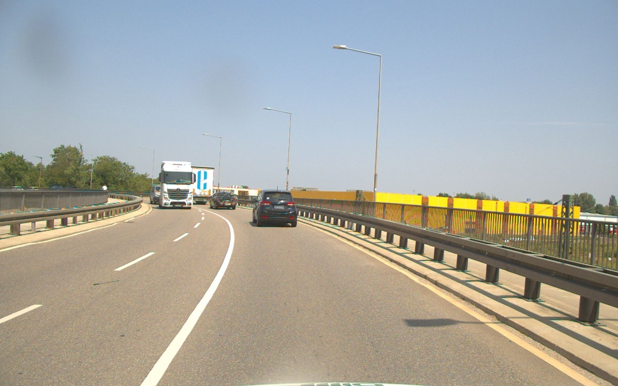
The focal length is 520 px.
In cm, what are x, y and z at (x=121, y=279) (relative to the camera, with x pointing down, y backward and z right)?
(139, -874, -313)

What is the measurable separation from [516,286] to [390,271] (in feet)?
8.35

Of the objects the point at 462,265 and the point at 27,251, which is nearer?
the point at 462,265

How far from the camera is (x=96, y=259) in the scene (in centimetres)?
1122

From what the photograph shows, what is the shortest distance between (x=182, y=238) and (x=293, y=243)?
12.1ft

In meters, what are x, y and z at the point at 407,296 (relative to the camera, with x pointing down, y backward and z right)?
(1.48, -7.79, 1.47)

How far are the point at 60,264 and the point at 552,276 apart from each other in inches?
353

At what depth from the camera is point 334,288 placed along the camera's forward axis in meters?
8.18

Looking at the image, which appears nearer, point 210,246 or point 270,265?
point 270,265

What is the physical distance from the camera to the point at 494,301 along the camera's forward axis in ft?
23.0

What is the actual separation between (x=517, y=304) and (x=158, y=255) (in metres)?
8.06

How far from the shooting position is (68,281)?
8488 millimetres

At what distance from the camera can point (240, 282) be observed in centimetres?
857

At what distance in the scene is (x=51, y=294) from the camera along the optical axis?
7.43 m

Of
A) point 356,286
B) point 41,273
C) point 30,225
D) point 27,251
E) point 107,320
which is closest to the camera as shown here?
point 107,320

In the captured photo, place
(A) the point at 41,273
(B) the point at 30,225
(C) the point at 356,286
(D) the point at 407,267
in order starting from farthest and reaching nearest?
1. (B) the point at 30,225
2. (D) the point at 407,267
3. (A) the point at 41,273
4. (C) the point at 356,286

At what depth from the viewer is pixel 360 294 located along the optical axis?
307 inches

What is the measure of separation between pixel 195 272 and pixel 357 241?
707cm

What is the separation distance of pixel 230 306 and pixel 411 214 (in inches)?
615

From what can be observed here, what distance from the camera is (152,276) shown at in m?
9.08

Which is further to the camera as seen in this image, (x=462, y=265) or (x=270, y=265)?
(x=270, y=265)

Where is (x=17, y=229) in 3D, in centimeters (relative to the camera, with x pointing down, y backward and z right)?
(102, -1542, -858)

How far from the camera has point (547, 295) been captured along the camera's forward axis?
7.44m
